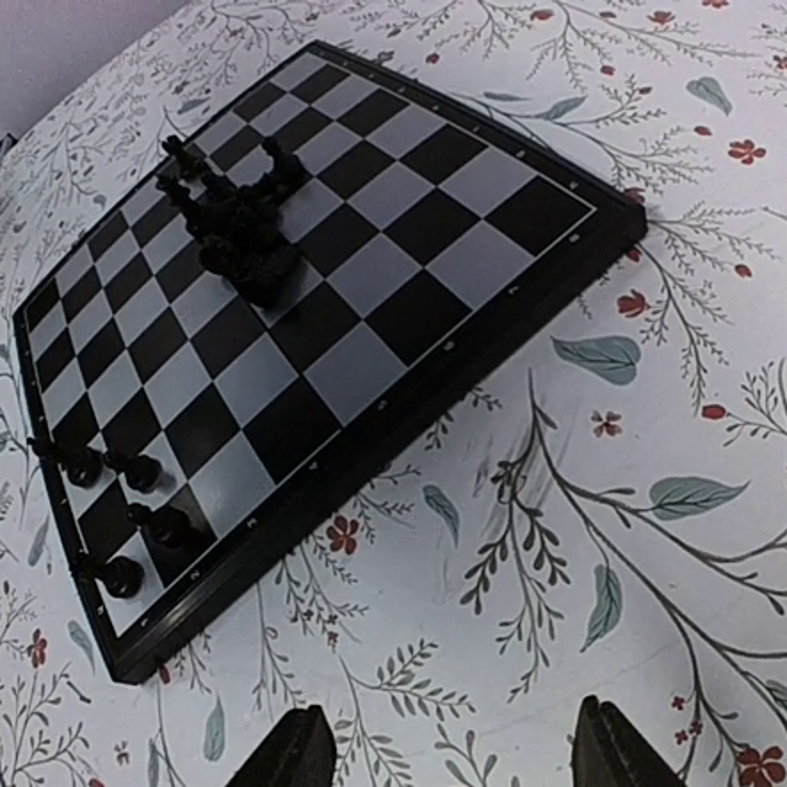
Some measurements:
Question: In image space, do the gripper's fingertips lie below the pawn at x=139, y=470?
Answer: yes

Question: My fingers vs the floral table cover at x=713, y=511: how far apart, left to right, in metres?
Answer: 0.086 m right

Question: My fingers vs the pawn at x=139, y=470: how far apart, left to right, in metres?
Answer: 0.127 m left

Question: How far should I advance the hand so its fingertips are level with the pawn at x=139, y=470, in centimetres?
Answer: roughly 14.1 cm

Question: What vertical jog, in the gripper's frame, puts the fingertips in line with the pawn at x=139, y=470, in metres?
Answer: 0.030 m down

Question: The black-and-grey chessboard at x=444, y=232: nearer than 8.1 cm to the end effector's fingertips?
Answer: no

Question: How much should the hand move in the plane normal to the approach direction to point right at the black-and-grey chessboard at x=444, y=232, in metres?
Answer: 0.001 m right; 0.056 m up

